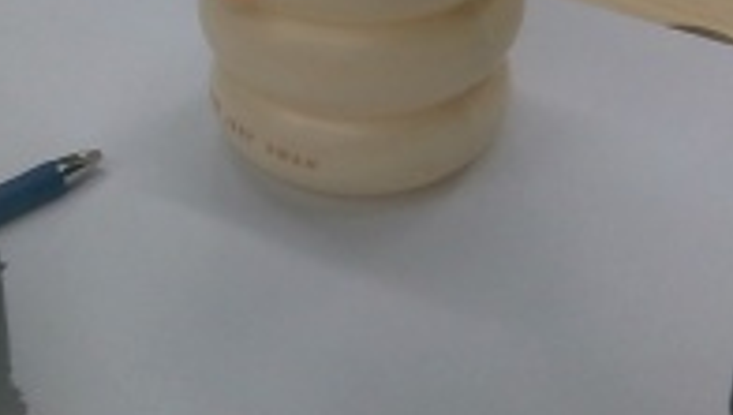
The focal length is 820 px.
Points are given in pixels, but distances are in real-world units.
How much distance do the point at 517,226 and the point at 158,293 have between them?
0.113 metres

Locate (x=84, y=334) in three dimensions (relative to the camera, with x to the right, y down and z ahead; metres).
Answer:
(-0.080, 0.036, 0.225)

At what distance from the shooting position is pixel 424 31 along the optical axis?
0.746 feet

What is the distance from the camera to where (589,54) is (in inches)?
12.97

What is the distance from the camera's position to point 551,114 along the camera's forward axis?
302mm

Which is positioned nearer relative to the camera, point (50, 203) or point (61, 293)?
point (61, 293)

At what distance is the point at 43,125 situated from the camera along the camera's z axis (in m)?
0.293

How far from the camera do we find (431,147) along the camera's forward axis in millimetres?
257

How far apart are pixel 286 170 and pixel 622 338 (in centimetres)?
11.1

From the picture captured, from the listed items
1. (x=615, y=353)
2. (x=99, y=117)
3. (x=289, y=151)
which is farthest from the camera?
(x=99, y=117)

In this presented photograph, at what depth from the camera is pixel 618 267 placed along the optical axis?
9.80 inches

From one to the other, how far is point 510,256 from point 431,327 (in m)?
0.037

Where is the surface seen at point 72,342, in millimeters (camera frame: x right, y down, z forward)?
(-83, 38, 223)

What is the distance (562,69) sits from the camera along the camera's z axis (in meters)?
0.322

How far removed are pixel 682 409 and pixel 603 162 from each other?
96mm

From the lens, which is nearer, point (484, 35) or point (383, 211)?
point (484, 35)

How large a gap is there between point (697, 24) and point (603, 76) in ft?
0.322

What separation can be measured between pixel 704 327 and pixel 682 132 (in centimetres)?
8.7

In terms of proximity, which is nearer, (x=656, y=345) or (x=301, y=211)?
(x=656, y=345)

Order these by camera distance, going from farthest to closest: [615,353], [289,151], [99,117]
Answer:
1. [99,117]
2. [289,151]
3. [615,353]

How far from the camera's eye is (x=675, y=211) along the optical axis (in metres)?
0.267

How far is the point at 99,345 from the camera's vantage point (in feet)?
0.729

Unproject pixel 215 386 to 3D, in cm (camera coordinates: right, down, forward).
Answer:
(-4.1, 4.8, 21.4)
